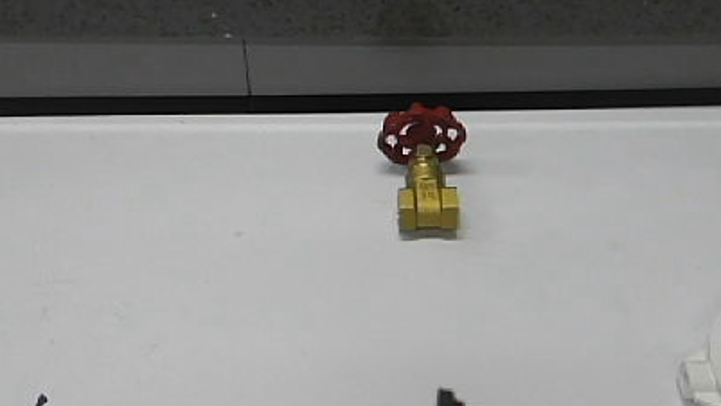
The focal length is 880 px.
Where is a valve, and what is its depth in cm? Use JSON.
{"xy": [421, 137], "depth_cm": 51.8}
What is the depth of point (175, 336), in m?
0.44
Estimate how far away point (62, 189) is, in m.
0.52
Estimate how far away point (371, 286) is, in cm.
47.0
